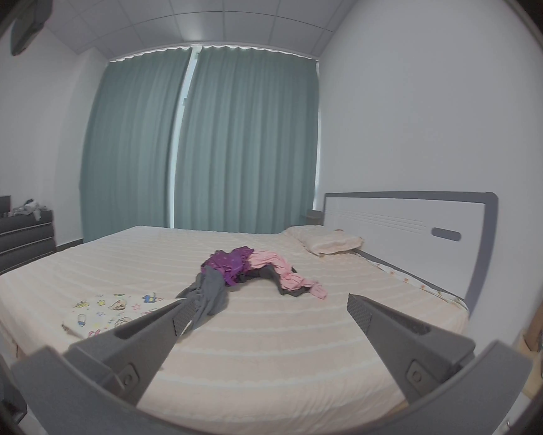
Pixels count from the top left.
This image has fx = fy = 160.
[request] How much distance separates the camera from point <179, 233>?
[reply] Close to 1317 mm.
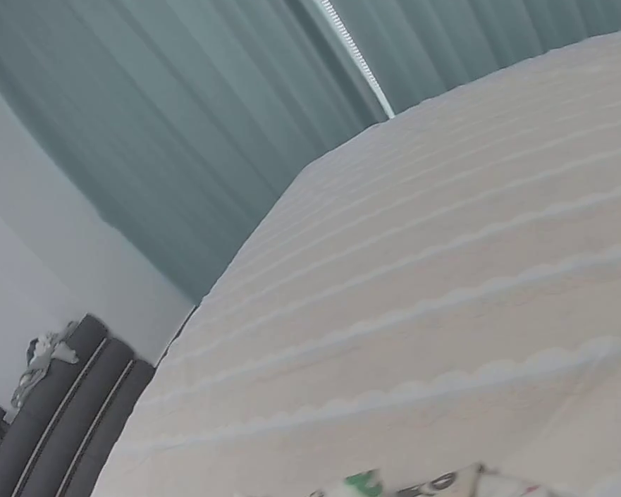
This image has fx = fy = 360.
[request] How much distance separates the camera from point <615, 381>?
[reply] Close to 118 mm.
